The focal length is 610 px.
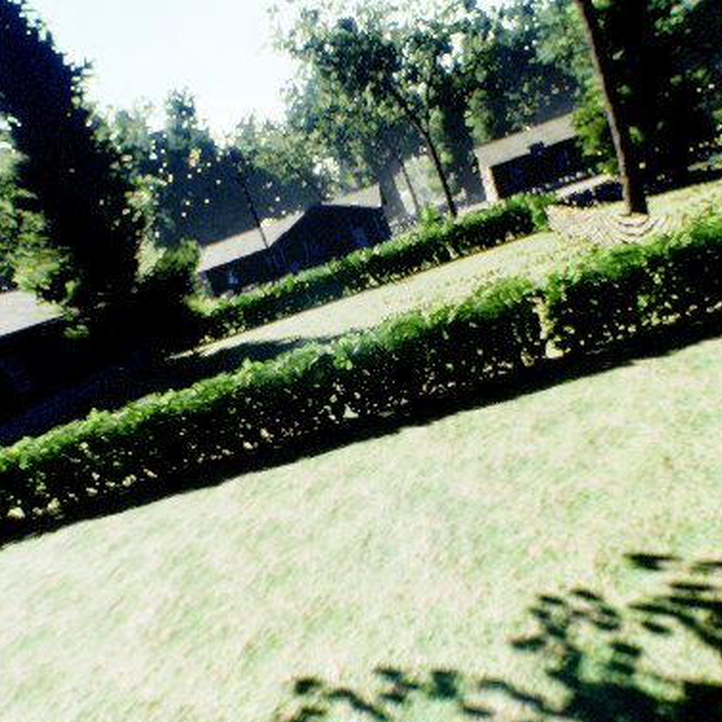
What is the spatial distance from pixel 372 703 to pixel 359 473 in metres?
5.39

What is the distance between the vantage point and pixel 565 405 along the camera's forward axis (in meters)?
10.4

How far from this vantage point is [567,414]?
10.0 meters

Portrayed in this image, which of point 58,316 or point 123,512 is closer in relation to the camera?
point 123,512

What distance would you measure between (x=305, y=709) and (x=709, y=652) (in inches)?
140

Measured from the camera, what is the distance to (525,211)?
36853 millimetres

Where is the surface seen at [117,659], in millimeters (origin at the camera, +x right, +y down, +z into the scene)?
(-3078, 3802, 7460)

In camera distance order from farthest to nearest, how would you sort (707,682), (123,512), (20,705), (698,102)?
1. (698,102)
2. (123,512)
3. (20,705)
4. (707,682)

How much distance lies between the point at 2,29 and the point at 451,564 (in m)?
30.9

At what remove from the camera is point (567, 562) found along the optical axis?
250 inches

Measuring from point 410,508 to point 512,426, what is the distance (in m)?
2.67

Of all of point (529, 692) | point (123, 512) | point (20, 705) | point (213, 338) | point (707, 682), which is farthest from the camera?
point (213, 338)

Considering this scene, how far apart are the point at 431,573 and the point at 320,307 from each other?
3088 centimetres

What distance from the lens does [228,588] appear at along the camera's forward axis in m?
8.24

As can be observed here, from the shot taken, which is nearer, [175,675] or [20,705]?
[175,675]

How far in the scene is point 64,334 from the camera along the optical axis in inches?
1225

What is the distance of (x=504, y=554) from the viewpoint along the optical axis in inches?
270

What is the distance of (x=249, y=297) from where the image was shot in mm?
38897

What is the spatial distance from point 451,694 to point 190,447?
9759 millimetres

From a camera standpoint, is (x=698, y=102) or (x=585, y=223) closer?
(x=585, y=223)

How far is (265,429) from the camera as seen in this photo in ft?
47.1

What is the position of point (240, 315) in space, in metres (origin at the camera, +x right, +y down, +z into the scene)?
(-7.63, -2.70, 39.18)

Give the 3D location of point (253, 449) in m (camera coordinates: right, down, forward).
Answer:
(-2.50, 2.11, 14.15)
